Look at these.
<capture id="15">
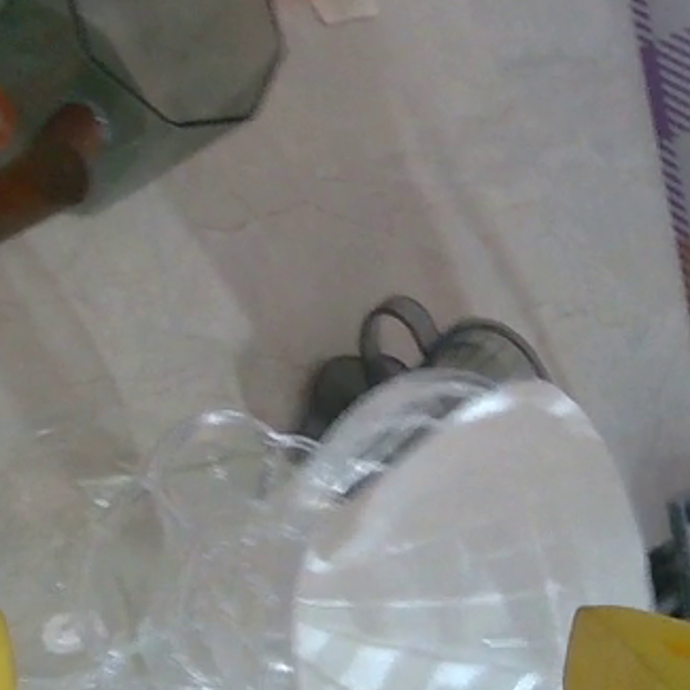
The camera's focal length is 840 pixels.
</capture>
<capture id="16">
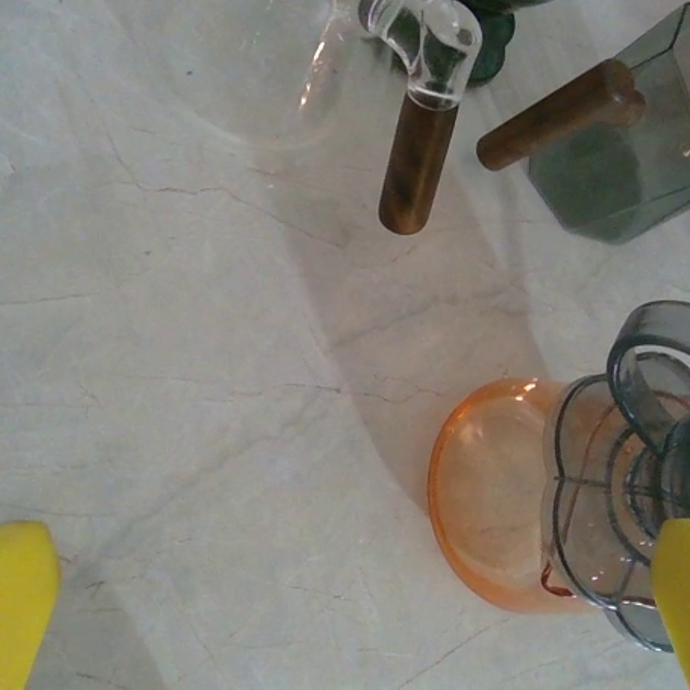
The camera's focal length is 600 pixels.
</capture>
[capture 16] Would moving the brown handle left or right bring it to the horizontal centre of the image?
Left
